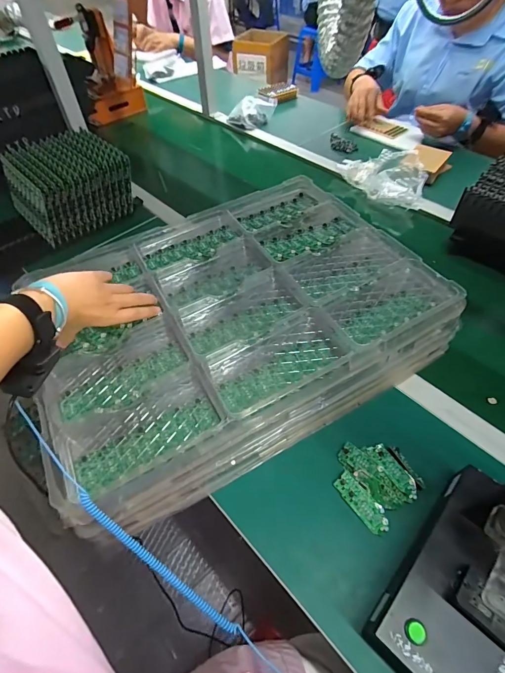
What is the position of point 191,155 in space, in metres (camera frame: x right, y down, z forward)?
(-0.220, -0.658, 1.278)

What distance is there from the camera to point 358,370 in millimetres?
446

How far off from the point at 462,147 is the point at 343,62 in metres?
0.44

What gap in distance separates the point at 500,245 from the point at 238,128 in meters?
0.83

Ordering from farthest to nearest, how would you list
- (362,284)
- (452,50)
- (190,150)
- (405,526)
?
(190,150) > (452,50) > (362,284) > (405,526)

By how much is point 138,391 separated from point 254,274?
250 millimetres

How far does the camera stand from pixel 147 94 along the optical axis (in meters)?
1.20

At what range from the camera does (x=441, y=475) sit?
0.44m

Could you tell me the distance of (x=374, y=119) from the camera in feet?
3.54

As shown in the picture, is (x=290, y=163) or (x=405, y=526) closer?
(x=405, y=526)

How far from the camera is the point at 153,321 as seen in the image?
502mm

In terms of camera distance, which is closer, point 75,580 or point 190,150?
point 75,580

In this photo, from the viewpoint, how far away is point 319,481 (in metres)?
0.45

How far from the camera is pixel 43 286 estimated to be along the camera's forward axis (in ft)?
1.20

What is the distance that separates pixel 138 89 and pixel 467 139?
41.65 inches

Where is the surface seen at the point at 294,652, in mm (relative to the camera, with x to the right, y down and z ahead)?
(60, 453, 504)

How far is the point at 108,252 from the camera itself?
0.59 metres

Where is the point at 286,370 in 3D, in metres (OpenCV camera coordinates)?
(0.045, 0.044, 0.458)

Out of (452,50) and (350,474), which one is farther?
(452,50)

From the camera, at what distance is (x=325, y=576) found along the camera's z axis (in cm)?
39.6

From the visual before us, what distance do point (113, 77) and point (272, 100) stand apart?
52.9cm

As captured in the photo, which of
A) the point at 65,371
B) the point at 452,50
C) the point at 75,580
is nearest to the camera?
the point at 65,371

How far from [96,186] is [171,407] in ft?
1.75
